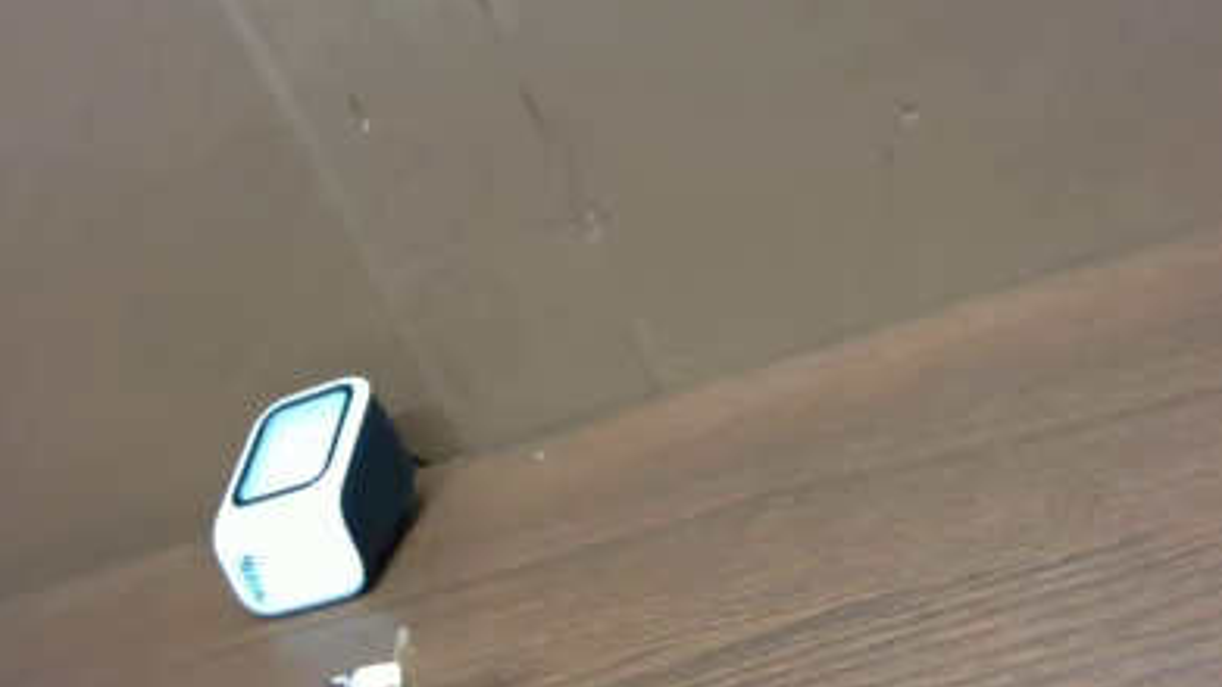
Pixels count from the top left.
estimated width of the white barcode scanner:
124 millimeters
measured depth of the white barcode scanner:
560 millimeters
